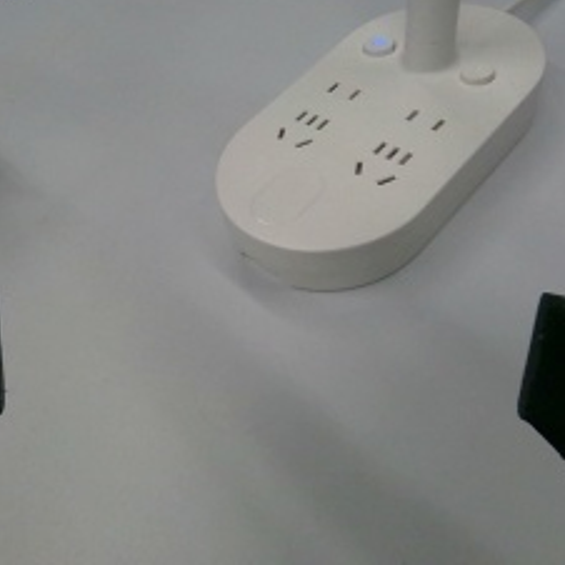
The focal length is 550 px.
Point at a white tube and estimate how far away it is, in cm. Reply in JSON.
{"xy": [438, 23], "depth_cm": 23.5}
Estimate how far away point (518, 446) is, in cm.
18.2
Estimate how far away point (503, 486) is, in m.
0.177
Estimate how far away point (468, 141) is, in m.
0.227
